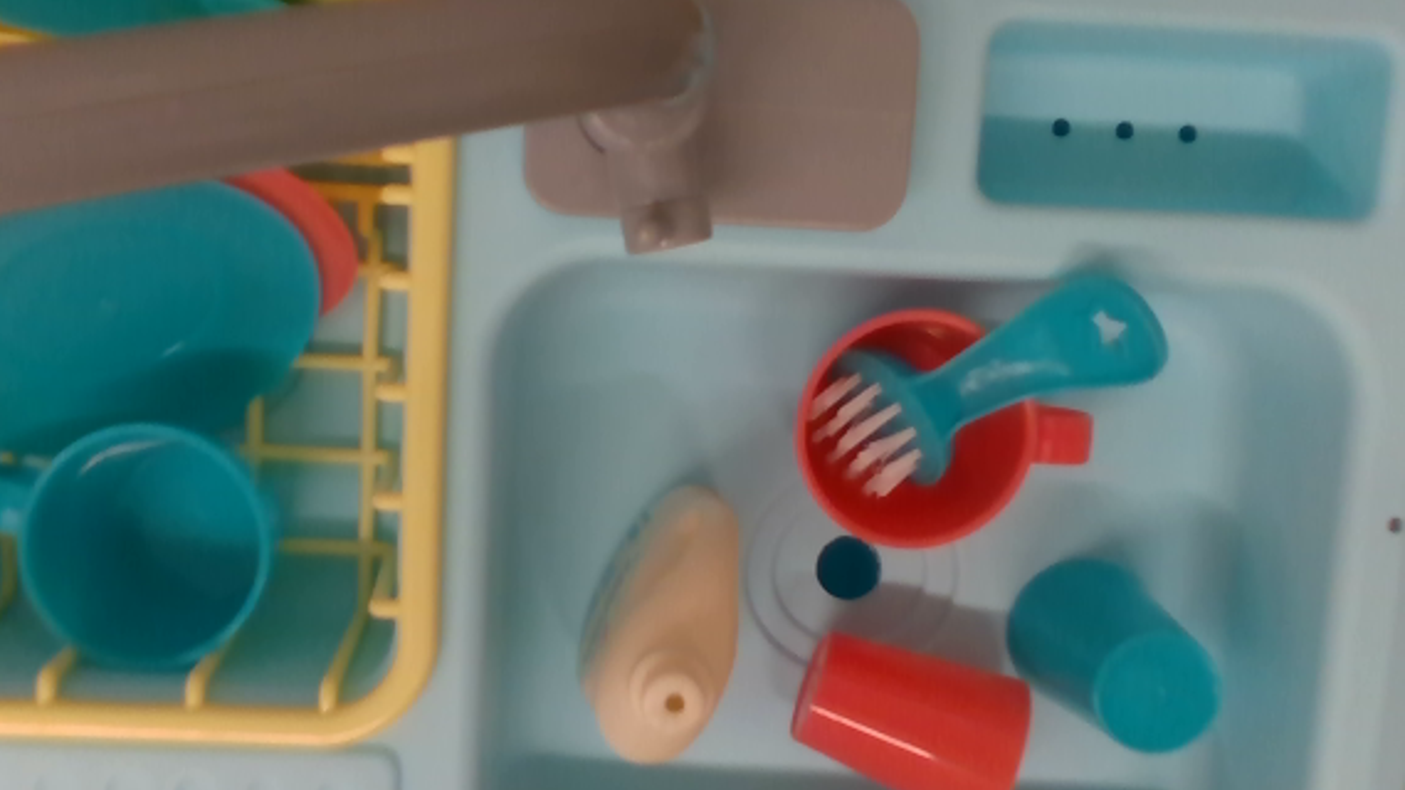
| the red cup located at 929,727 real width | 3.5 centimetres. |
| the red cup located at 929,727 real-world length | 5.8 centimetres. |
